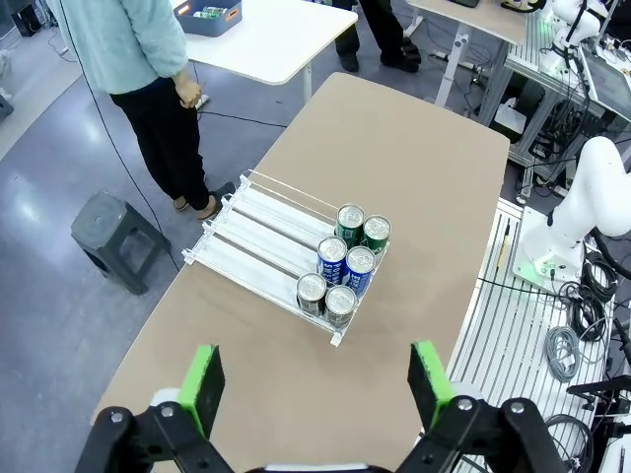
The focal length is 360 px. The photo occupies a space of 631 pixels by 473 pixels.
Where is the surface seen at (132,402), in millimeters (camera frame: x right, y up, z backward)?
(-380, -337, -606)

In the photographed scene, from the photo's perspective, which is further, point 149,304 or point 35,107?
point 35,107

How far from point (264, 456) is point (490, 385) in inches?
21.89

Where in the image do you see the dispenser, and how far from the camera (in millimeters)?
(258, 232), 782 millimeters

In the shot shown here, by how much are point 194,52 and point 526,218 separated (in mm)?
1282

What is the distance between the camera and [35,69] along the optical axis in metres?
2.71

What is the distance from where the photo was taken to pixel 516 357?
2.562ft

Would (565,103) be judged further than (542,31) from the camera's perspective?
Yes

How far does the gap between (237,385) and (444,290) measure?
0.47 metres

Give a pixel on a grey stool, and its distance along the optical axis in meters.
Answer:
(116, 237), 1.356 meters

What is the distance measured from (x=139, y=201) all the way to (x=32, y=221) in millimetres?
880

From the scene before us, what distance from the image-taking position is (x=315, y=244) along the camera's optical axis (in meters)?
0.77

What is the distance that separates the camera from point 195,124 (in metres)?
1.31

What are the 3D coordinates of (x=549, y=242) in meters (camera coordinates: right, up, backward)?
(0.620, -0.011, -0.809)

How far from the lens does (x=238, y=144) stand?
2118mm

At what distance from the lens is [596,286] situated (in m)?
0.82

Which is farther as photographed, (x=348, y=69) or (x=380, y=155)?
(x=348, y=69)

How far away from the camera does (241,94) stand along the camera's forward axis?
232.5cm

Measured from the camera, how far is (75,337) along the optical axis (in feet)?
4.93
